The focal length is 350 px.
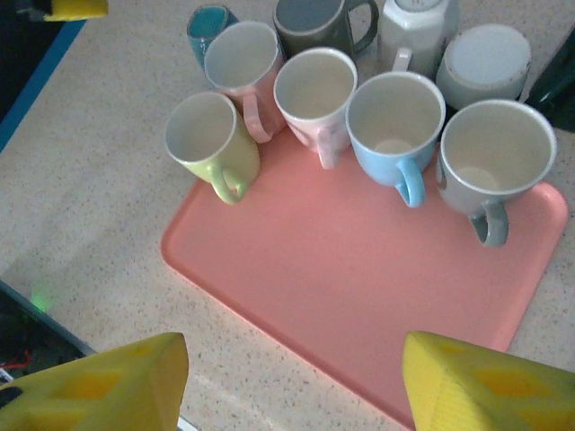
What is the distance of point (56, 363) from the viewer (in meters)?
0.427

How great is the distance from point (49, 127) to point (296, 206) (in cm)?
45.9

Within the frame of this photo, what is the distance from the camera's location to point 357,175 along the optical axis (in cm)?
40.1

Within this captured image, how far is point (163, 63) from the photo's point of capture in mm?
546

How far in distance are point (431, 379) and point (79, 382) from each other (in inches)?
2.90

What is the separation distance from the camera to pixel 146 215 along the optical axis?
18.50 inches

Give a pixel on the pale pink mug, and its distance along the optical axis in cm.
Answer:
[241,58], 36.9 cm

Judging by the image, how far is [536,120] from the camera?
266 mm

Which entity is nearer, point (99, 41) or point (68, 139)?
point (68, 139)

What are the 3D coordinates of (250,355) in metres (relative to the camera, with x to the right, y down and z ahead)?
(-0.042, 0.147, 0.379)

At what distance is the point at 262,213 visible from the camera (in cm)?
42.1

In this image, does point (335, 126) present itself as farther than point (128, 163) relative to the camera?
No

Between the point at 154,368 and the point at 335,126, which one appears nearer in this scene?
the point at 154,368

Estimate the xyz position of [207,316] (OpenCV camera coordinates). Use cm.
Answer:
(-9.3, 11.2, 40.5)

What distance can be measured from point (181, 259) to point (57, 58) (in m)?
0.486

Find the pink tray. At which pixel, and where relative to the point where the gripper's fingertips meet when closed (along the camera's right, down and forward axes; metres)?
(359, 297), offset (0.072, 0.046, 0.270)

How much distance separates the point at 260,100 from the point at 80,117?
1.229 feet

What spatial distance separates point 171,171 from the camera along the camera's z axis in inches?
18.90

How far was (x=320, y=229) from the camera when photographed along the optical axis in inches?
15.57
